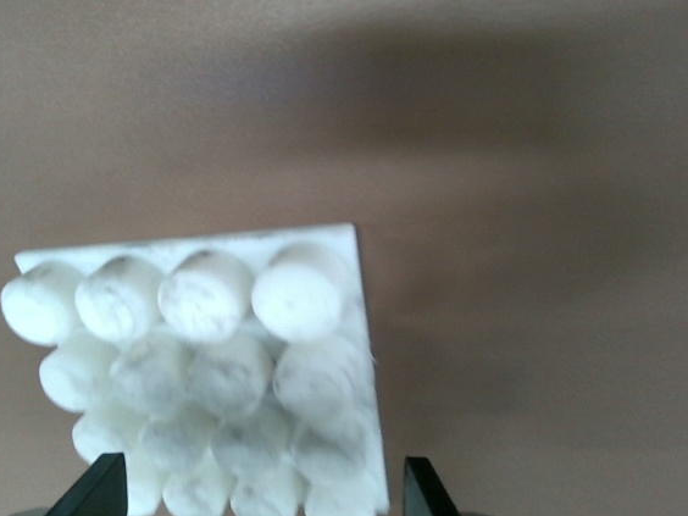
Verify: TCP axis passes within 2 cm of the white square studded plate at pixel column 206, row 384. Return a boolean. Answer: false
